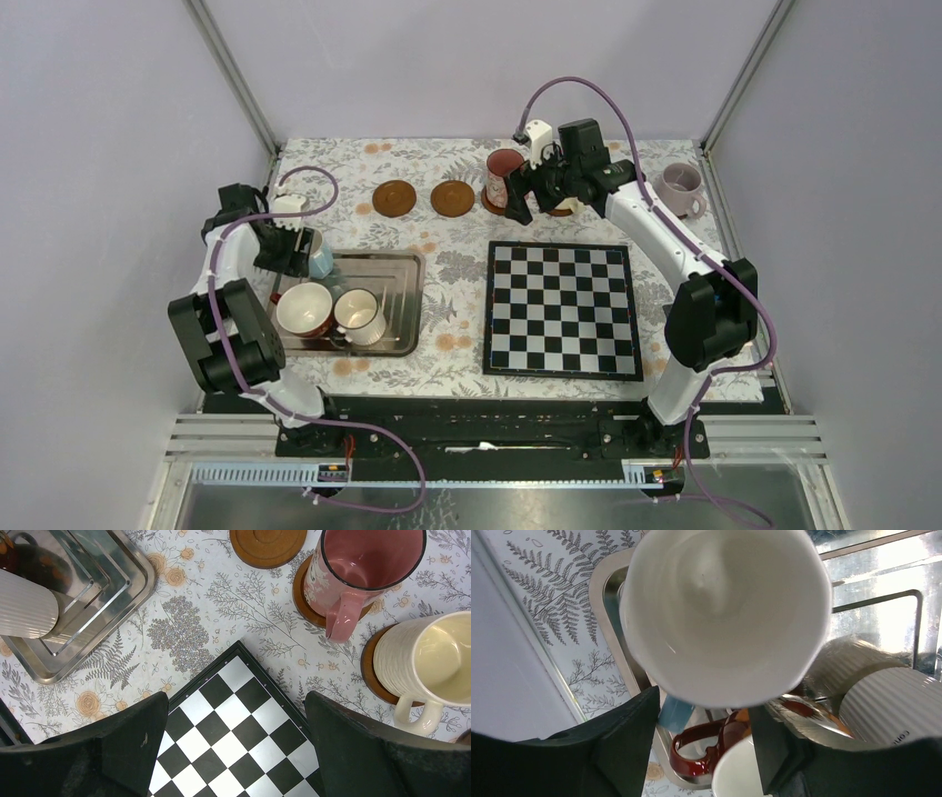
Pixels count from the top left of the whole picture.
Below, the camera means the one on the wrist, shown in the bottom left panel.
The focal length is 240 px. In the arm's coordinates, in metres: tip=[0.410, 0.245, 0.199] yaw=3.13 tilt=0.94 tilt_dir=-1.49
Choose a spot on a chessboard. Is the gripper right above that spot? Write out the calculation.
Chessboard: at (222, 753)
Spot straight below the gripper: (254, 687)
Gap right in the image ≈ -0.045 m
Gap up in the image ≈ -0.087 m
Image right, in the arm's axes = (cos(yaw), sin(yaw)) = (cos(3.13), sin(3.13)) = (-1.000, 0.012)
Image up, in the arm's axes = (-sin(yaw), cos(yaw)) = (-0.012, -1.000)
Move = gap right × image right + gap up × image up = -0.045 × (-1.000, 0.012) + (-0.087) × (-0.012, -1.000) = (0.046, 0.086) m
Goal = tip + move = (0.410, 0.245) + (0.046, 0.086) = (0.456, 0.331) m
Length of the move = √(0.046² + 0.086²) = 0.098 m
Lined up (within 0.02 m)? 0.098 ≥ 0.02, so no
